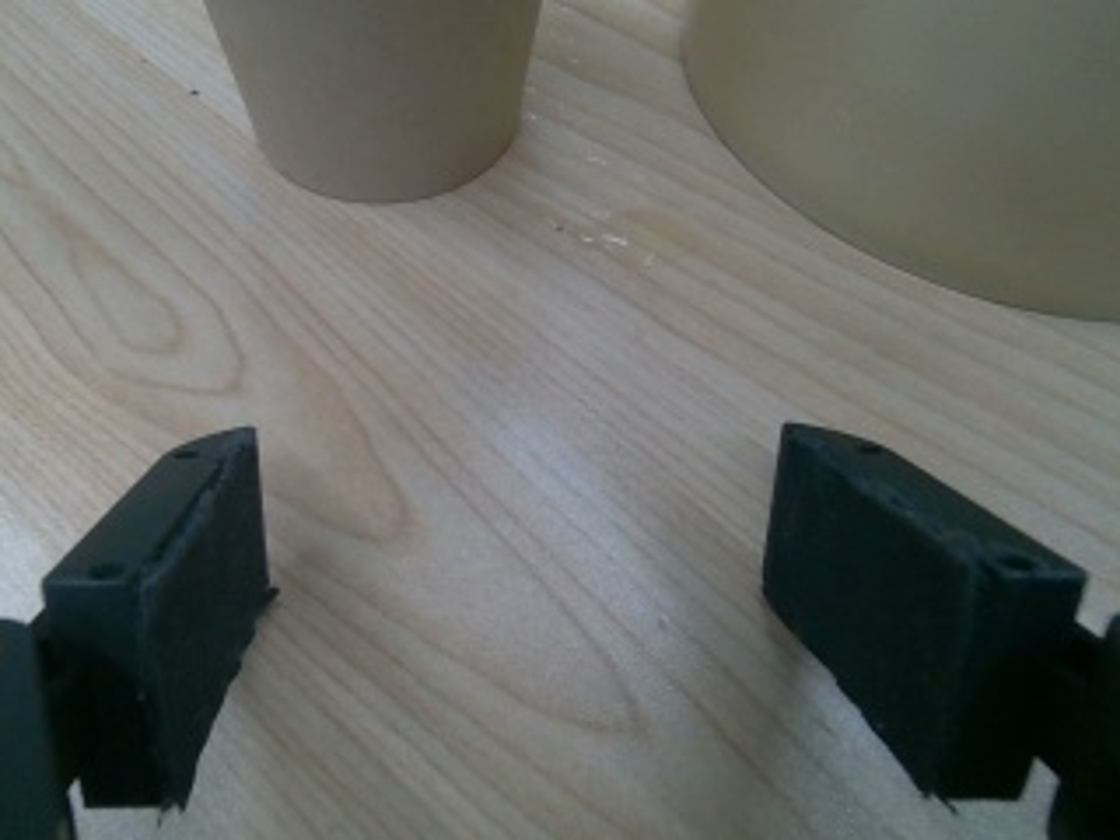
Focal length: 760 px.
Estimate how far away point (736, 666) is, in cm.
9.9
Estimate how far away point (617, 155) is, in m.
0.147
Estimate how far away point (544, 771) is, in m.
0.093
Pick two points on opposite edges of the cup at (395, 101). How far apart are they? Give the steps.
Actual size ≈ 4.9 cm
Opposite edges: (243, 101), (519, 101)
Size in the image = 519 − 243 = 276 px
